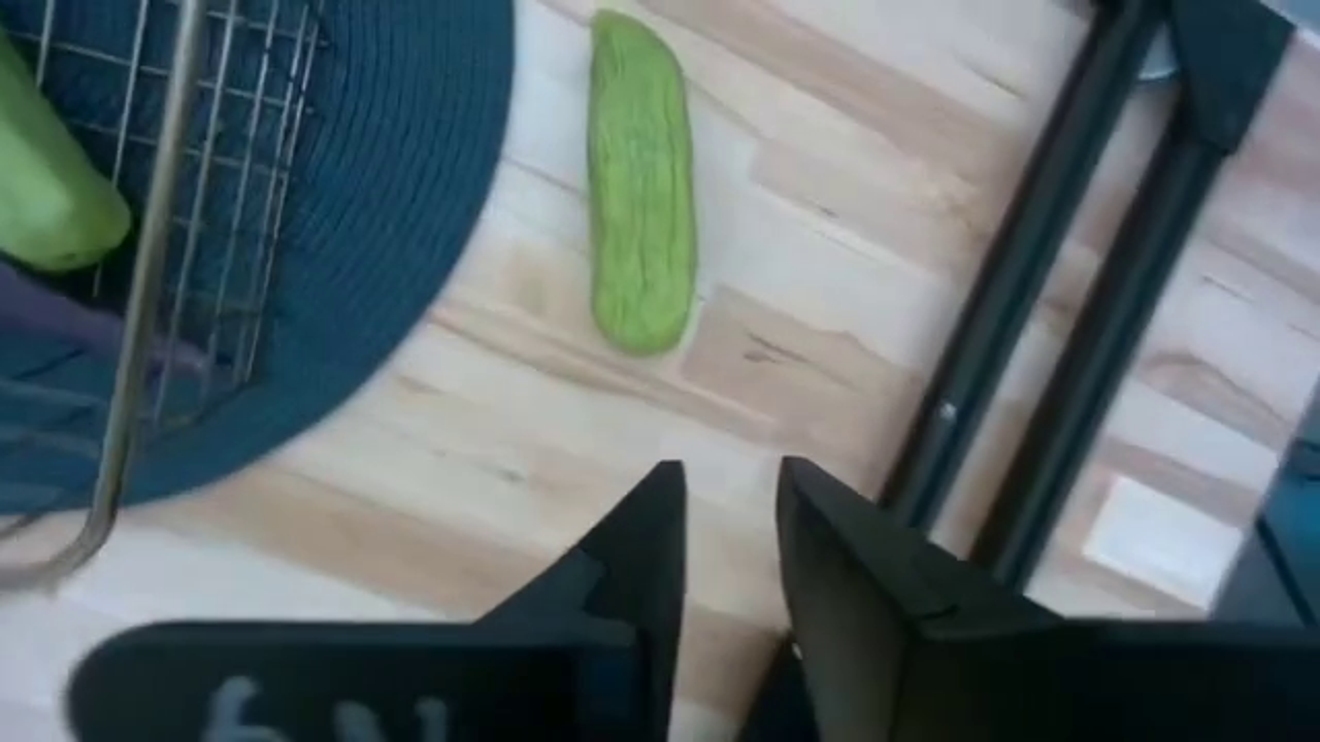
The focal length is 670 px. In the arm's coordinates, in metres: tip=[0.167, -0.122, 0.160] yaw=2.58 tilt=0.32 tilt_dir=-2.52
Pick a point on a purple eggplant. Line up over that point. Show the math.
Purple eggplant: at (38, 310)
Spot straight below the gripper: (643, 391)
Error right in the image ≈ -0.205 m
Error up in the image ≈ 0.033 m
Image right, in the arm's axes = (cos(yaw), sin(yaw)) = (cos(2.58), sin(2.58)) = (-0.846, 0.533)
Image up, in the arm's axes = (-sin(yaw), cos(yaw)) = (-0.533, -0.846)
Move = error right * image right + error up * image up = -0.205 * (-0.846, 0.533) + 0.033 * (-0.533, -0.846) = (0.156, -0.137) m
New position = tip + move = (0.167, -0.122) + (0.156, -0.137) = (0.323, -0.259) m
Distance to move = sqrt(0.156^2 + (-0.137)^2) = 0.208 m
Lined up before moving (within 0.02 m)? 0.208 >= 0.02, so no
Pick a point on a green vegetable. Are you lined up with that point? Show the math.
Green vegetable: at (640, 137)
Spot straight below the gripper: (643, 391)
Error right in the image ≈ -0.004 m
Error up in the image ≈ 0.093 m
Image right, in the arm's axes = (cos(yaw), sin(yaw)) = (cos(2.58), sin(2.58)) = (-0.846, 0.533)
Image up, in the arm's axes = (-sin(yaw), cos(yaw)) = (-0.533, -0.846)
Move = error right * image right + error up * image up = -0.004 * (-0.846, 0.533) + 0.093 * (-0.533, -0.846) = (-0.046, -0.081) m
New position = tip + move = (0.167, -0.122) + (-0.046, -0.081) = (0.121, -0.203) m
Distance to move = sqrt((-0.046)^2 + (-0.081)^2) = 0.093 m
Lined up (within 0.02 m)? 0.093 >= 0.02, so no
